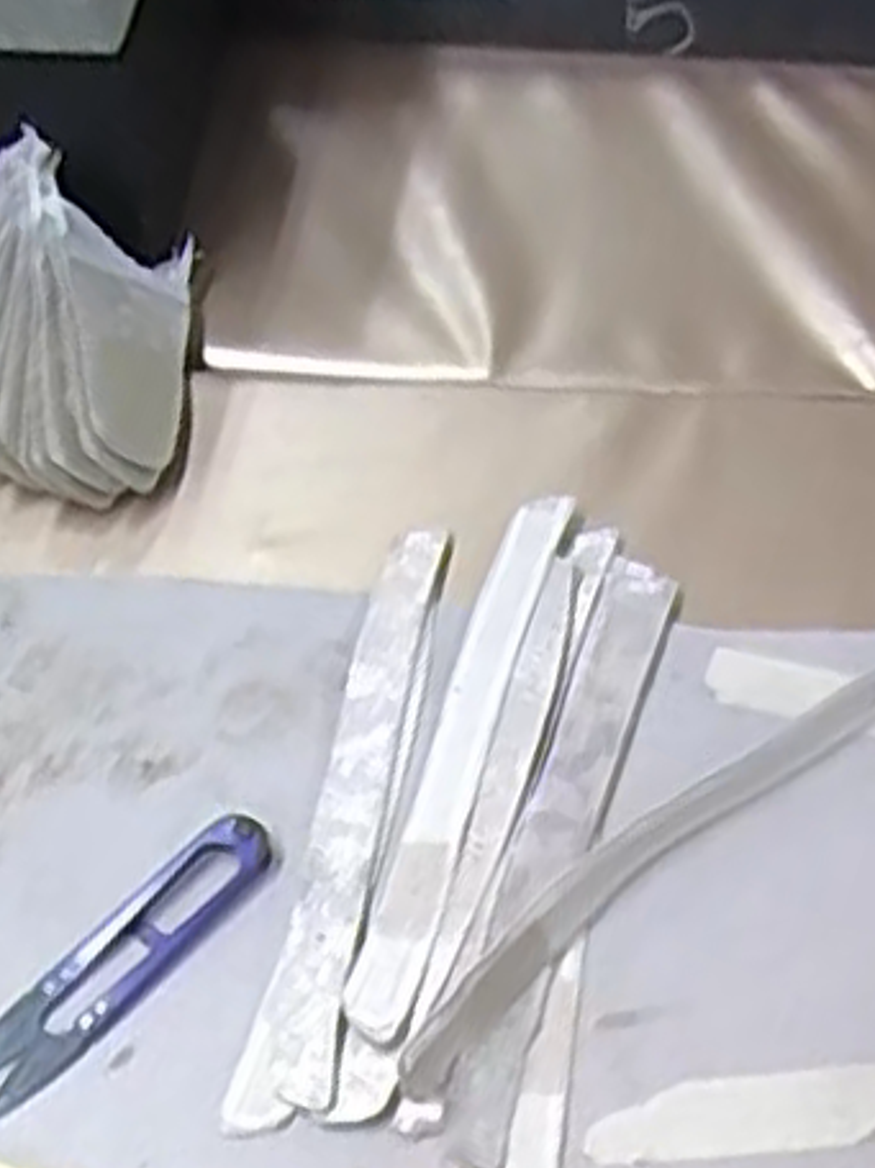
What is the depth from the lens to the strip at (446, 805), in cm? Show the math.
Edge pixels: (543, 499), (365, 1039)
True size across the line of sight ~ 15.9 cm
Size in pixels = sqrt((543 - 365)**2 + (1039 - 499)**2) = 569 px
Focal length ~ 1550 px
Distance from the camera = focal length * true size / size in pixels = 1550 * 15.9 / 569 = 43.3 cm
